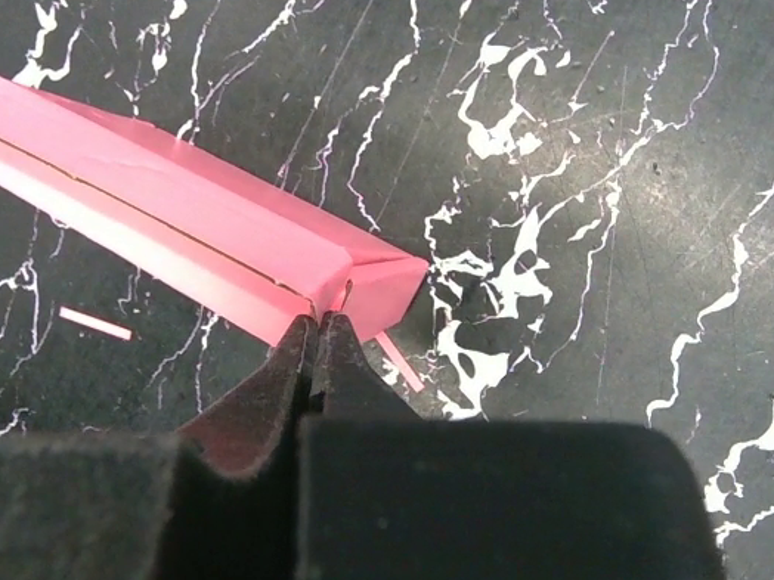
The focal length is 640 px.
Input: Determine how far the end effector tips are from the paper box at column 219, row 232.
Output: About 4 centimetres.
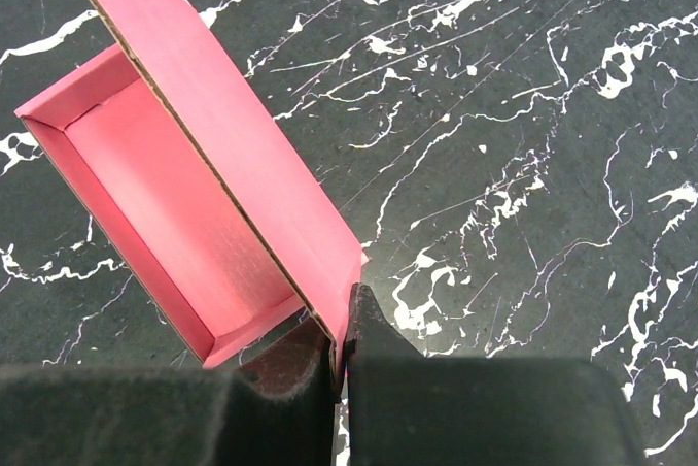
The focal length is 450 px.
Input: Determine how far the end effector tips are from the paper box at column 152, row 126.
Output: About 12 centimetres.
